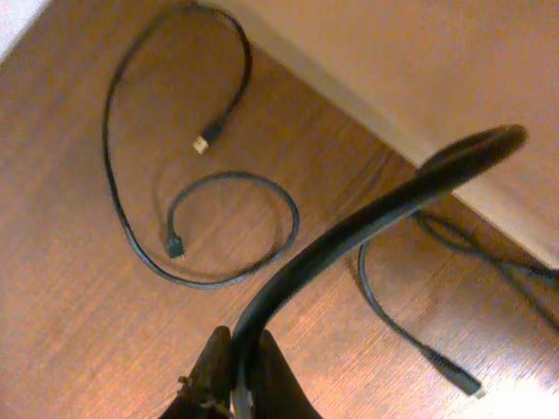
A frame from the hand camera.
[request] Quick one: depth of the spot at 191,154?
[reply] ~39 centimeters
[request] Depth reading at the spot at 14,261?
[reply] ~39 centimeters
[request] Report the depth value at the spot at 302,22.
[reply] ~37 centimeters
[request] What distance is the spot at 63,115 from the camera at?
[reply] ~41 centimeters
